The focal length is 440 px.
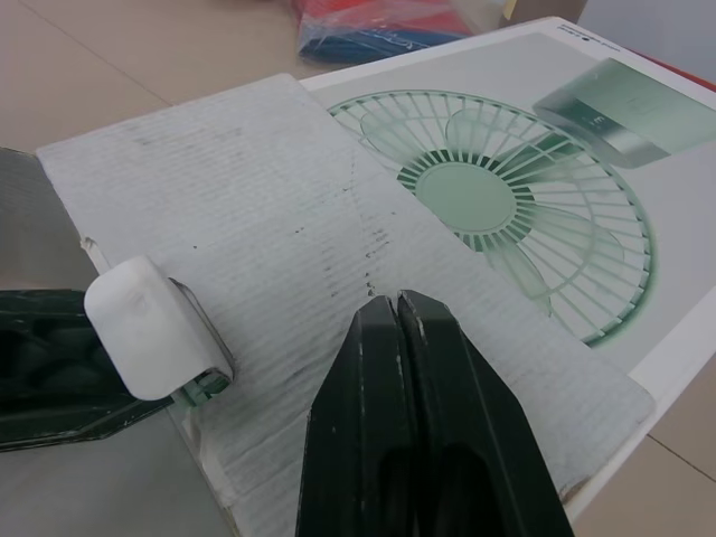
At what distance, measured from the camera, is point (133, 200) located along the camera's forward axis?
12.0 cm

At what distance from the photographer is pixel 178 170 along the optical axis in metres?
0.129

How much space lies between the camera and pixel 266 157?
0.449ft

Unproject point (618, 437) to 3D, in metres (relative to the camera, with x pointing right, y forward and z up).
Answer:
(0.054, 0.091, -0.036)

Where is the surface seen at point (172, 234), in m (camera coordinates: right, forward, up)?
(-0.048, 0.115, 0.009)

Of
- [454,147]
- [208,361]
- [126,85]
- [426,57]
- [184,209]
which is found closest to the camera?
[208,361]

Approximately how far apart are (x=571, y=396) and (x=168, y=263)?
0.099m

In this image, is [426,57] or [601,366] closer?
[601,366]

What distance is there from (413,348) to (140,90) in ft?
1.093

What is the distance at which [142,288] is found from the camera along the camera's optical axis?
0.090m

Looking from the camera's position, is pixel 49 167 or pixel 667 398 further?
pixel 49 167

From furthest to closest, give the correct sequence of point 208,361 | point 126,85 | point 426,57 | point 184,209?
1. point 126,85
2. point 426,57
3. point 184,209
4. point 208,361

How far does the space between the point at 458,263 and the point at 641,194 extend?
0.247ft

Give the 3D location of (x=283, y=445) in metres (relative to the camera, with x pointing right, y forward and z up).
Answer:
(-0.014, 0.085, -0.034)

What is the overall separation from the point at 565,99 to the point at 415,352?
0.153 metres

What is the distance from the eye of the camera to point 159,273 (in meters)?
0.094

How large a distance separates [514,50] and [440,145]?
9.2 cm

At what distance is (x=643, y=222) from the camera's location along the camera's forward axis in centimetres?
13.5

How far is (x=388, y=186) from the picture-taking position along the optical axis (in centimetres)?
13.5

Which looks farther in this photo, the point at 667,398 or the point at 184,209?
the point at 184,209

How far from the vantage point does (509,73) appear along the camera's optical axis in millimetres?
188

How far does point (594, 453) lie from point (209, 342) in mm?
82

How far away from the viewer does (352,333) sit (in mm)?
87
